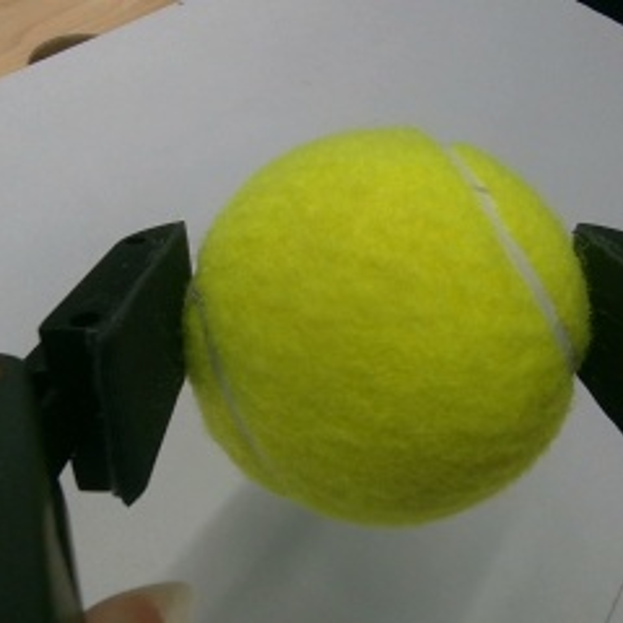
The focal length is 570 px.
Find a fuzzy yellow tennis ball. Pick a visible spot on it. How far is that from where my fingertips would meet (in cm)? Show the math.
Where the fingertips would meet: at (367, 287), depth ≈ 10.8 cm
Fuzzy yellow tennis ball: at (388, 320), depth ≈ 7.7 cm
Forward = object depth − fingertip depth = 7.7 − 10.8 = -3.1 cm
Right of the fingertips ≈ 0.2 cm
Down from the fingertips ≈ 0.6 cm
Distance = √(forward² + right² + down²) = √((-3.1)² + 0.2² + 0.6²) = 3.2 cm
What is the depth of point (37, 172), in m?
0.213
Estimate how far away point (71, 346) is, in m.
0.073
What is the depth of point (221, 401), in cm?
9.2
